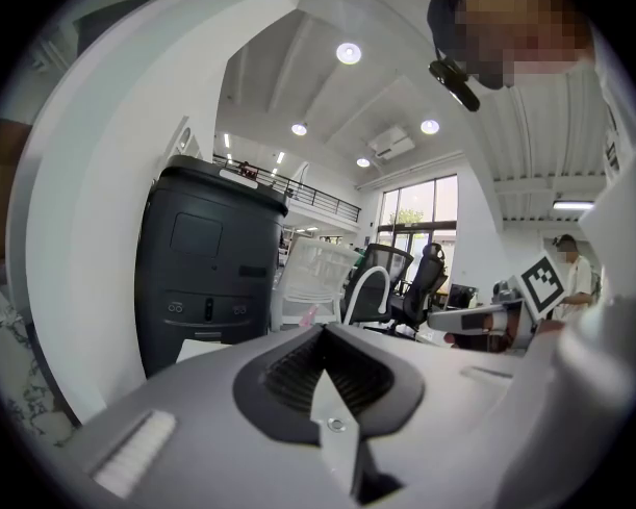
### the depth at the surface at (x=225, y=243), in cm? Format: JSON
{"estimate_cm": 49.2}

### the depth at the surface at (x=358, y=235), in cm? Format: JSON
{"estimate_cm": 669.7}

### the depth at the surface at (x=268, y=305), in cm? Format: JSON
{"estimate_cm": 66.4}

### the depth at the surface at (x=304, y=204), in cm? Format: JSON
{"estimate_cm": 569.8}

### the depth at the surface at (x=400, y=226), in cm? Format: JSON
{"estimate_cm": 518.7}

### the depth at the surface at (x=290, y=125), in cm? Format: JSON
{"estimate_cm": 453.2}

